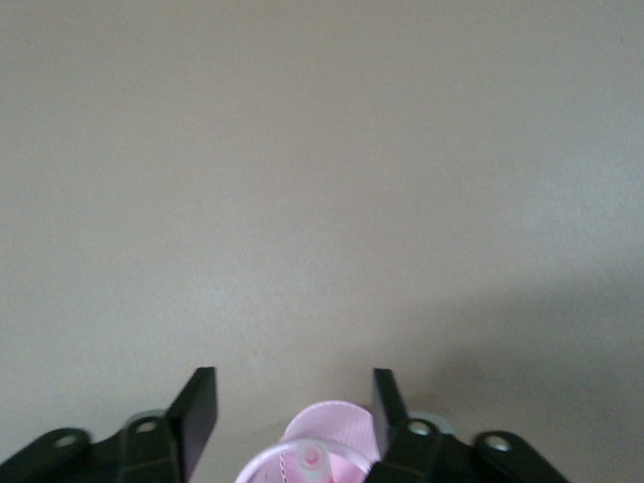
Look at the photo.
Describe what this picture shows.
A black two-fingered gripper is over a plain greyish surface, with a pink cup-like container holding something pink at the bottom edge of the view.
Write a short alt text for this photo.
Black gripper fingers on either side of a pink container against a plain pale surface.
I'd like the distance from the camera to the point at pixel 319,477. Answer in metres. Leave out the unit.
0.203
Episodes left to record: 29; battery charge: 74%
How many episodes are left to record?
There are 29 episodes left to record.
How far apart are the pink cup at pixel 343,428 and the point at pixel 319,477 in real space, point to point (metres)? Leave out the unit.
0.055
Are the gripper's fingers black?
Yes, they are black.
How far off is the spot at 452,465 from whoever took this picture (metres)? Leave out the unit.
0.104
